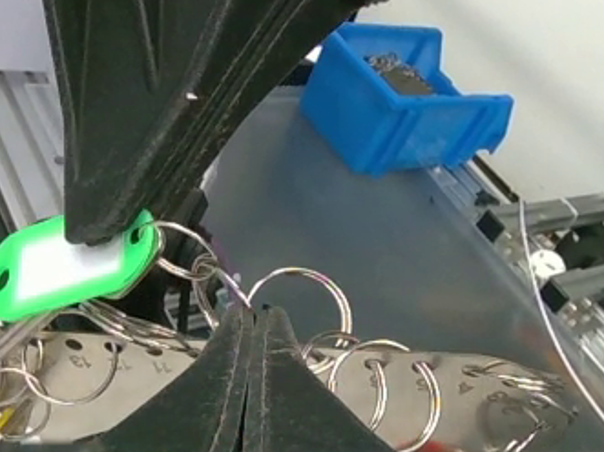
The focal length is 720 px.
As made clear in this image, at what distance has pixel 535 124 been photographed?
7.761ft

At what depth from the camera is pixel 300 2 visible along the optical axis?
0.15m

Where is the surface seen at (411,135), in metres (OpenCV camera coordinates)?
(0.124, -0.102, 0.814)

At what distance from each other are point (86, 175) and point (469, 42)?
2541 mm

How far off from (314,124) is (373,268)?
0.751 feet

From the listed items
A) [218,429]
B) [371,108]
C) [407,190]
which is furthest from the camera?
[407,190]

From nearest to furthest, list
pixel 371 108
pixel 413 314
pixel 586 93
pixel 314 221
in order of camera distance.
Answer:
pixel 413 314
pixel 314 221
pixel 371 108
pixel 586 93

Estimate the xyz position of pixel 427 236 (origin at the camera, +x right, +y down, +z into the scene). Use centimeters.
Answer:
(13.8, 1.1, 79.0)

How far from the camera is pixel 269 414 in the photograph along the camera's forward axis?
0.09 meters

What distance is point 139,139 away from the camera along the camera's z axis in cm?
14.8

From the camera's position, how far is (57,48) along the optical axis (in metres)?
0.16

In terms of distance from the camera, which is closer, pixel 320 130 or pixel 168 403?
pixel 168 403

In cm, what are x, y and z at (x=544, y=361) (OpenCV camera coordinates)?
(24.1, 13.5, 71.1)

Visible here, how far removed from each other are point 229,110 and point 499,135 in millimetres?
820

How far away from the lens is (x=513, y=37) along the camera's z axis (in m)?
2.39

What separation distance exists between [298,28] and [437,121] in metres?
0.68

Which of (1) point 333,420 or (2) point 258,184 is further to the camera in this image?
(2) point 258,184

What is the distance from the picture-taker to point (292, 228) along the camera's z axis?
2.323 feet

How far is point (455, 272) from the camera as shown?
0.76 metres

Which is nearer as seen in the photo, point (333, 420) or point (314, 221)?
point (333, 420)

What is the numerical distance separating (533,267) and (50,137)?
53.1cm

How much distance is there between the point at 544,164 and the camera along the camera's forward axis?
2.36 meters

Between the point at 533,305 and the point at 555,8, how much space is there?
5.844ft
